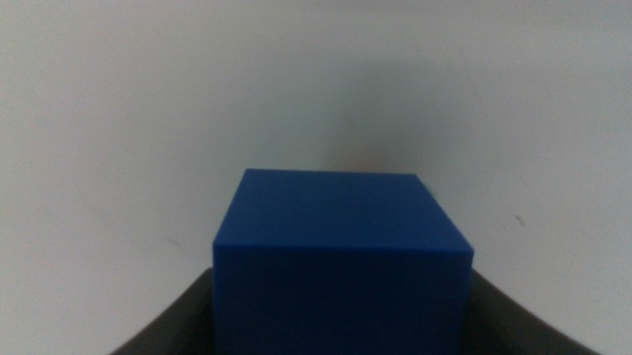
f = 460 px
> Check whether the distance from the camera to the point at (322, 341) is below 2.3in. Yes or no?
no
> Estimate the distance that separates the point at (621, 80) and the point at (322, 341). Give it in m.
roughly 0.338m
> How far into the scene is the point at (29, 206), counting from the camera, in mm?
293mm from the camera.
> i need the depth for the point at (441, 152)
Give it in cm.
Somewhere near 32.3cm.
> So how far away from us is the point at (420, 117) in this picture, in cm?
Around 32.2cm.
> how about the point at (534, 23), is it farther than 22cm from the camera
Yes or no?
yes
